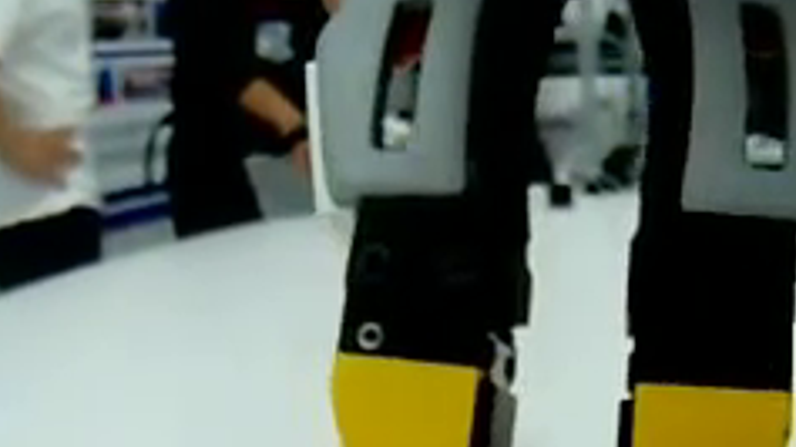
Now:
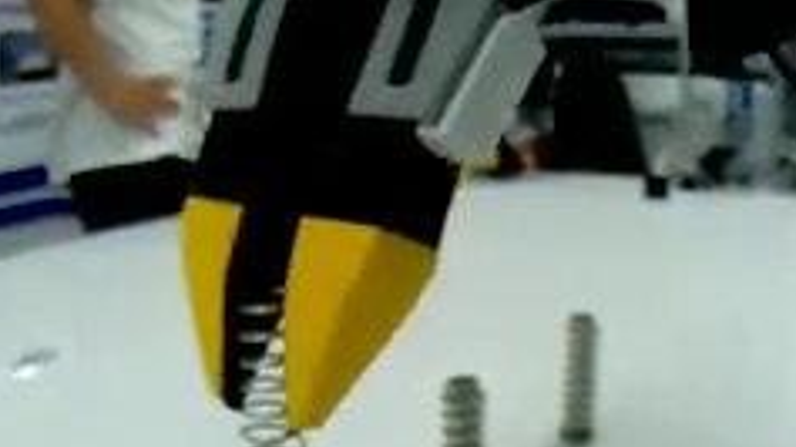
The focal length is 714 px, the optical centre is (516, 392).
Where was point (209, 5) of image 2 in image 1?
[104, 45]
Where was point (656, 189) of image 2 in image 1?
[561, 197]
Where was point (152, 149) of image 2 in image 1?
[59, 202]
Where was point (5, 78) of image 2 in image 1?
out of view
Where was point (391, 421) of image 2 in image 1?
out of view
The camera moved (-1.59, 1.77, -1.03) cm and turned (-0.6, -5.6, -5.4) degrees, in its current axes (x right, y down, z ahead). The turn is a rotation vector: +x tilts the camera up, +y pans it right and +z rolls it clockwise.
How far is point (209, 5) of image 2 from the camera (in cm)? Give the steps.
Same point in image 1: (104, 45)
Lens distortion: too large to triangulate
Depth ≈ 202.6 cm
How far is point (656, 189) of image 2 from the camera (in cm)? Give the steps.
Same point in image 1: (561, 197)
Lens distortion: small
Without the rotation = (561, 197) rotated by (0.6, 5.6, 5.4) degrees = (651, 195)
Parallax in y = 195 − 189 = 6 px, too small to triangulate
Depth ≈ 122.4 cm
